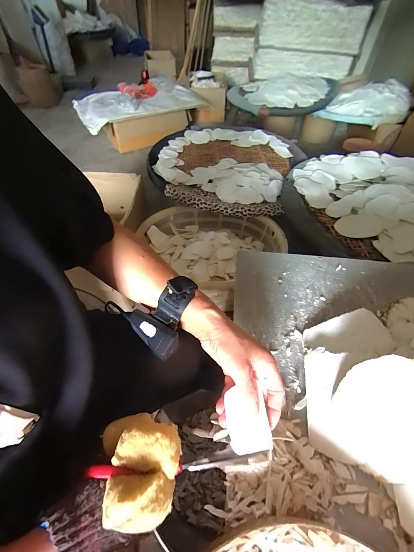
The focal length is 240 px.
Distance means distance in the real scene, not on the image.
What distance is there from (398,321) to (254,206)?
2.573 feet

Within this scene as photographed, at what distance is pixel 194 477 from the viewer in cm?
62.6

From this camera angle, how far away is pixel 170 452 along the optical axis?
0.222m

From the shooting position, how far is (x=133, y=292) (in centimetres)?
32.6

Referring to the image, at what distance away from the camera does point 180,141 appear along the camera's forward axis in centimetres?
163.2

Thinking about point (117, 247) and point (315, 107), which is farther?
point (315, 107)

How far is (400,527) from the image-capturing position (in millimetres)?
264

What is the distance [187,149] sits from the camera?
1.575 meters

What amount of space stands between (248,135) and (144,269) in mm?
1689

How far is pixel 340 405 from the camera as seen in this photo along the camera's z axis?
31.0cm

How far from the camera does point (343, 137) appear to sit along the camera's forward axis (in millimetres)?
2011

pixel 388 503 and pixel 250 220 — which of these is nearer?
pixel 388 503

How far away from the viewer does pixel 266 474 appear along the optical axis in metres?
0.277

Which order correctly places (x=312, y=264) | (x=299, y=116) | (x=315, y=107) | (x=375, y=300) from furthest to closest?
(x=299, y=116) → (x=315, y=107) → (x=312, y=264) → (x=375, y=300)

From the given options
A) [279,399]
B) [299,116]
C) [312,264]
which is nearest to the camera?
[279,399]

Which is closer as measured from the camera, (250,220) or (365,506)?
(365,506)

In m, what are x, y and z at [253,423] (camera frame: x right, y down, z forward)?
(0.053, 0.169, 0.279)

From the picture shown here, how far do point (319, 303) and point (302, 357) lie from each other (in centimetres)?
11.6

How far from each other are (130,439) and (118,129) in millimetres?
2432

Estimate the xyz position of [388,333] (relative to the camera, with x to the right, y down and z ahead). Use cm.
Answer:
(27.6, 8.7, 37.1)

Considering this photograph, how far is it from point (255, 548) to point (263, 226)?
3.268 feet

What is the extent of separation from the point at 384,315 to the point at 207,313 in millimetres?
336

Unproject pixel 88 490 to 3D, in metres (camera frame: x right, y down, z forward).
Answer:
(-0.107, 0.192, 0.219)
